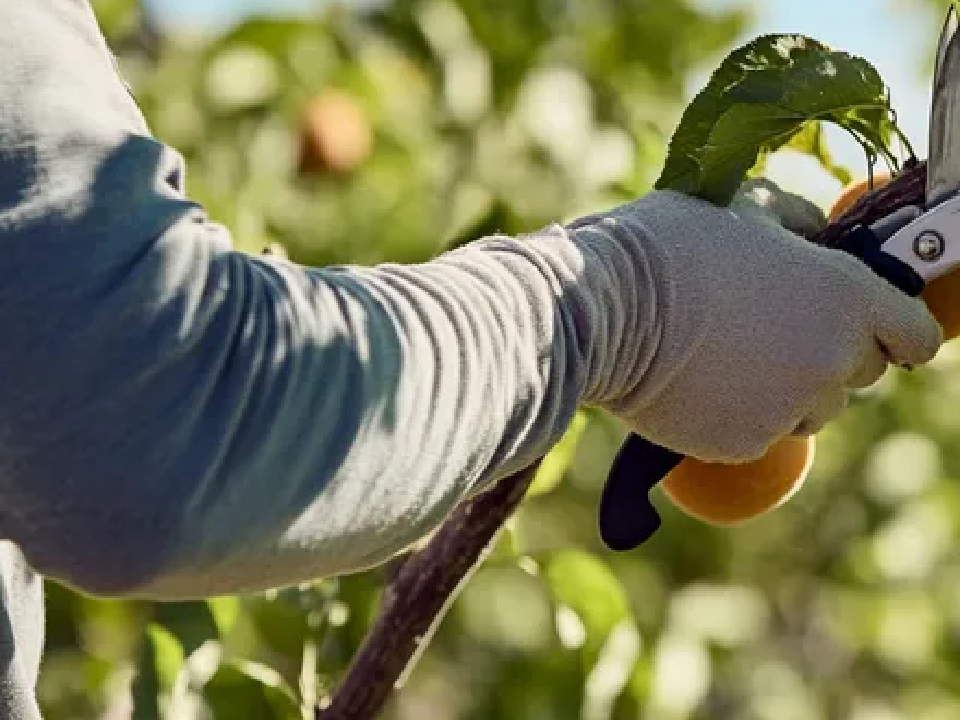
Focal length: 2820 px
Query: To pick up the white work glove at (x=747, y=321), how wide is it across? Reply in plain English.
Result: Around 0.097 meters, I'd say.
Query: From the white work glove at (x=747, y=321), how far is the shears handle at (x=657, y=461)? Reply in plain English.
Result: Roughly 0.080 meters in a straight line.
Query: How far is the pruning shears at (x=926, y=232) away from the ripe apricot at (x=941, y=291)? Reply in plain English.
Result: Roughly 0.046 meters in a straight line.
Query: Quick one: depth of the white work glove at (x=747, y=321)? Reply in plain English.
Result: Looks like 0.707 meters.
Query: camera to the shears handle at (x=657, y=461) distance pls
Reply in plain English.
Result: About 0.772 meters.
